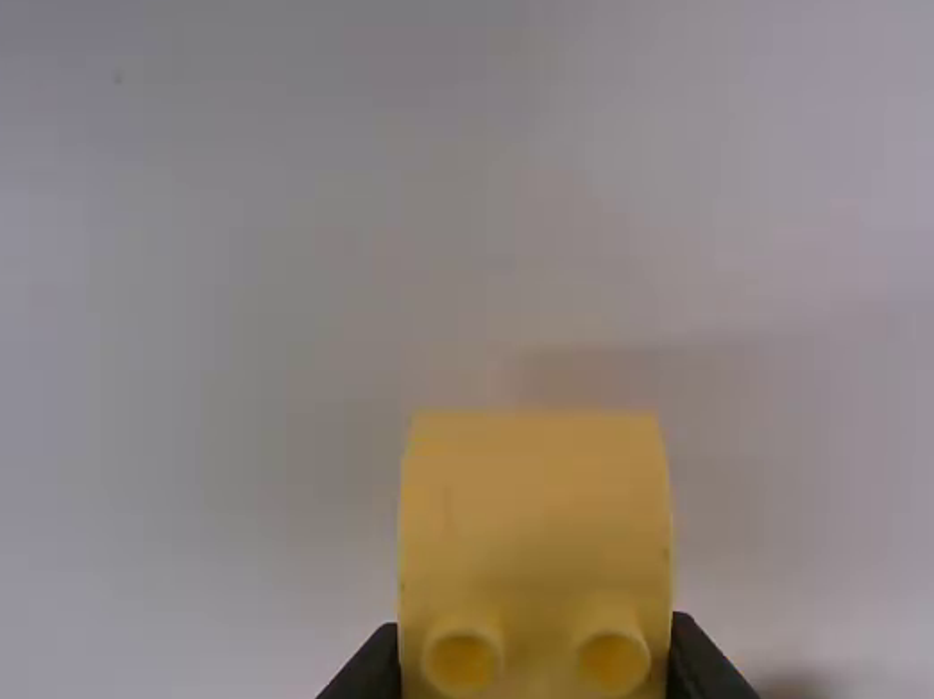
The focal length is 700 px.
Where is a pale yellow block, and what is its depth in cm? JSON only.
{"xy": [534, 513], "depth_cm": 8.0}
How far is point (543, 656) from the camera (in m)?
0.079
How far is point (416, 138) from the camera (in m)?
0.094
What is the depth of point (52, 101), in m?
0.087
